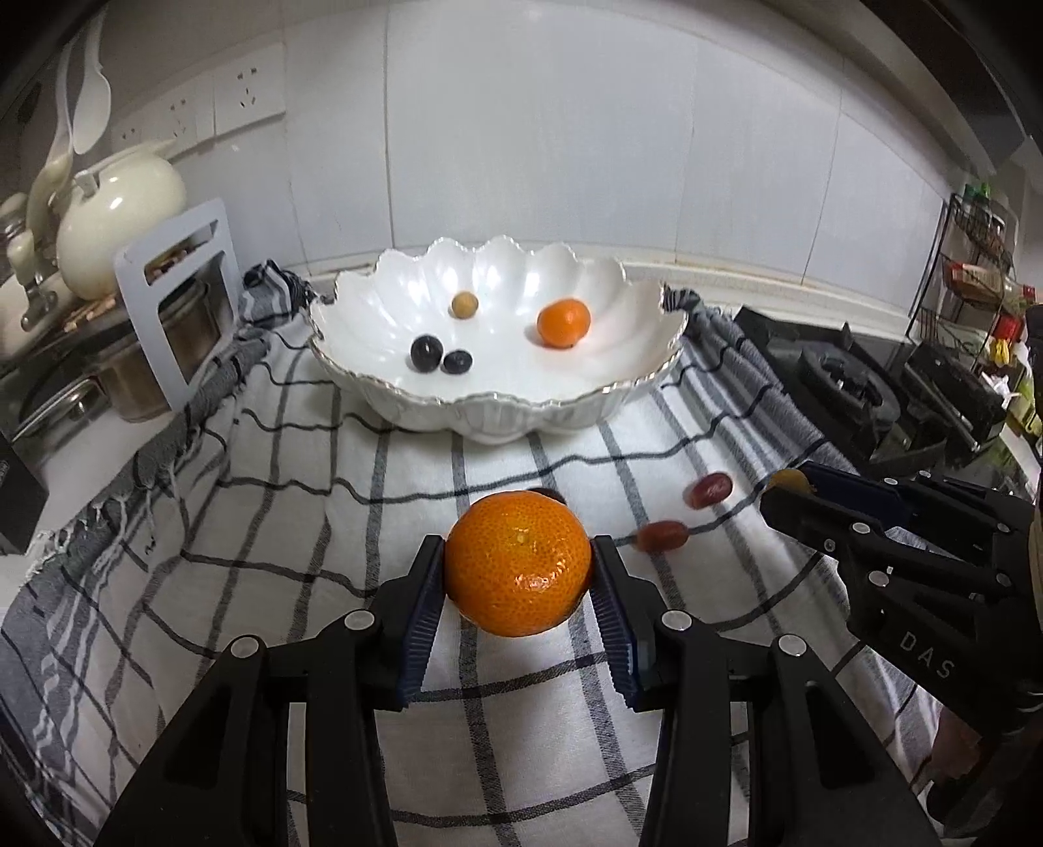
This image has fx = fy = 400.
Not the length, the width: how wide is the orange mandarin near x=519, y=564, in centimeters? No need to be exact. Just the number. 4
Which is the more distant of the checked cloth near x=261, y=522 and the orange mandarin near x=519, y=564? checked cloth
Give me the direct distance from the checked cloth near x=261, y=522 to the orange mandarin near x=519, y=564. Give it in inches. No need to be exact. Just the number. 8
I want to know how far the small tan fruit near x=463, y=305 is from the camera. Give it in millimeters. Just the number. 366
